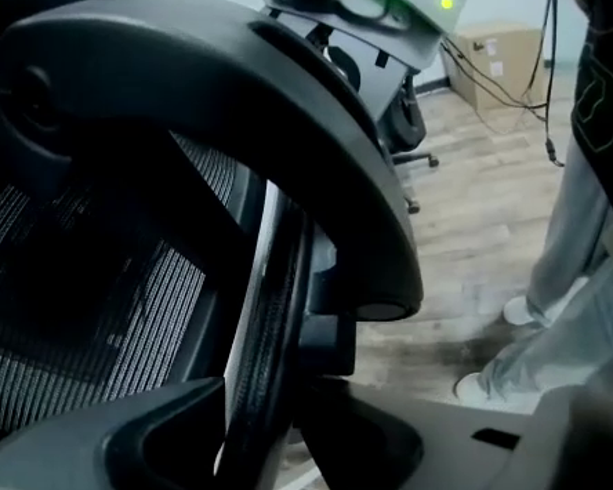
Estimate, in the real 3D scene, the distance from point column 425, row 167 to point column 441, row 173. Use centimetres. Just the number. 11.2
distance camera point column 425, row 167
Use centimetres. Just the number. 130.7
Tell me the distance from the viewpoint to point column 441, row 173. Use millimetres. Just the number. 1228
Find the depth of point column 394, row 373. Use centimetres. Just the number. 78.8
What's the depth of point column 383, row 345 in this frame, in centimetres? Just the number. 88.0
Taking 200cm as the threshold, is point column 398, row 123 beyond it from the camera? no
